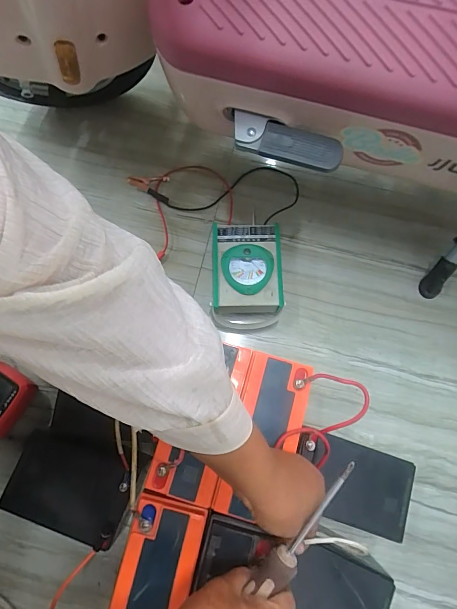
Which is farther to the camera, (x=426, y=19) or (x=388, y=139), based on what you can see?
(x=388, y=139)

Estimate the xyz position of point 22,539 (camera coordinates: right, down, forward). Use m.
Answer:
(-0.305, 0.347, 0.506)

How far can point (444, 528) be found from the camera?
1.728 feet

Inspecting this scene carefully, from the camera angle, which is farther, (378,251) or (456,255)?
(378,251)

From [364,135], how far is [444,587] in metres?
0.65

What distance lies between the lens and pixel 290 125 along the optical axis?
1.357 ft

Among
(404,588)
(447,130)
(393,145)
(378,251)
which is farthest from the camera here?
(378,251)

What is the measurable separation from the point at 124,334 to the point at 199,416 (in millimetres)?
77

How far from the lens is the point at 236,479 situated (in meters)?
0.27

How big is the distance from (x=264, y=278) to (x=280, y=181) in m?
0.24

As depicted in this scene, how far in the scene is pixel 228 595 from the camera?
28.9 cm

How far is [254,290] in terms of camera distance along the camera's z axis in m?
0.54

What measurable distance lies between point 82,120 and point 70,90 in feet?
0.82

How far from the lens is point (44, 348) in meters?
0.18

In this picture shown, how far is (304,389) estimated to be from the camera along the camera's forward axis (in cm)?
40.4

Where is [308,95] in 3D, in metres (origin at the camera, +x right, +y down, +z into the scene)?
(0.086, -0.224, 0.367)

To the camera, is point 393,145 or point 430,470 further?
point 430,470

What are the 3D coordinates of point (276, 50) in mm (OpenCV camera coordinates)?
(48, -253, 341)

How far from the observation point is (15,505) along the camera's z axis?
0.43 meters

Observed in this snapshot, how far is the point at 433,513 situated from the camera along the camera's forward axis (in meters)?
0.53

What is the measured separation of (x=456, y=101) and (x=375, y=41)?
0.325ft

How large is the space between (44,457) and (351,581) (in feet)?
1.38

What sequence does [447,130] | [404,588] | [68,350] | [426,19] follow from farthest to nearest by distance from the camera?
[404,588] > [447,130] > [426,19] > [68,350]
